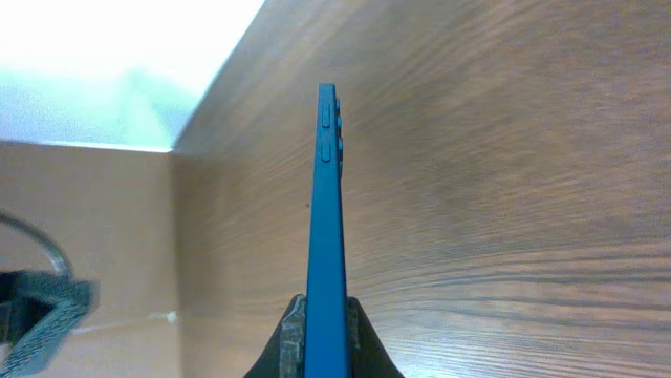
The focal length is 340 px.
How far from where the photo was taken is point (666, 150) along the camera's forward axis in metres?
0.14

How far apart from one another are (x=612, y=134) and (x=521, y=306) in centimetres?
10.0

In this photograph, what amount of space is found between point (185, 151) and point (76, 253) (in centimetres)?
31.2

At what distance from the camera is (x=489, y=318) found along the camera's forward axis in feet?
0.67

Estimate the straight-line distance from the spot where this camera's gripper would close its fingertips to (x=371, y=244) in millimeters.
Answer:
195

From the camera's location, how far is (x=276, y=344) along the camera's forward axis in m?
0.07

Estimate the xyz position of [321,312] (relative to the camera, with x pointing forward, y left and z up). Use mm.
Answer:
(65, 2, -24)

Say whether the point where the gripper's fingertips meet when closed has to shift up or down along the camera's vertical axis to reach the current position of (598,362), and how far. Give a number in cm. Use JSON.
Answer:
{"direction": "down", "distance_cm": 4.9}

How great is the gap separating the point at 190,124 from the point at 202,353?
473mm

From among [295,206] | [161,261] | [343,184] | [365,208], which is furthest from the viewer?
[161,261]

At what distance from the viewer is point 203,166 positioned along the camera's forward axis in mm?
663

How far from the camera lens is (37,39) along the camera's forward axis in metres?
0.49

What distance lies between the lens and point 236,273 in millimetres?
521

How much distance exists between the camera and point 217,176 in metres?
0.60

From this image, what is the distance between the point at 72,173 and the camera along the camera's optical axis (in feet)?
2.49

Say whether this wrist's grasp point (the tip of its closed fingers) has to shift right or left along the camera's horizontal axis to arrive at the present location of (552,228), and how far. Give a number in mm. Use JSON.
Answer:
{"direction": "right", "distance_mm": 117}

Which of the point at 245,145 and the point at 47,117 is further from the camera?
the point at 47,117

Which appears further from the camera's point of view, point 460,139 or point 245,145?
point 245,145

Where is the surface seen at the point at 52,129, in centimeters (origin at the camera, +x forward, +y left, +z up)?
(71.5, 59.3, 12.4)

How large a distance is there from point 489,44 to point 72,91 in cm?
69.9

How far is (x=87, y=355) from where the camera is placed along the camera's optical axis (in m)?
0.68

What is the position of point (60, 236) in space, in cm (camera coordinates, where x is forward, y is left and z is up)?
(71.4, 57.7, -10.3)

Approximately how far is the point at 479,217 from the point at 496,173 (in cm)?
2.9

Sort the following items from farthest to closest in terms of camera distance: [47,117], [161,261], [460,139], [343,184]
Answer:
[161,261] → [47,117] → [343,184] → [460,139]

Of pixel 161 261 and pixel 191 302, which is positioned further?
pixel 161 261

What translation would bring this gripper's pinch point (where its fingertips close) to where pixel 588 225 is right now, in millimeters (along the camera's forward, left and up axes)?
(72, -127, 17)

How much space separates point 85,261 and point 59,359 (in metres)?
0.19
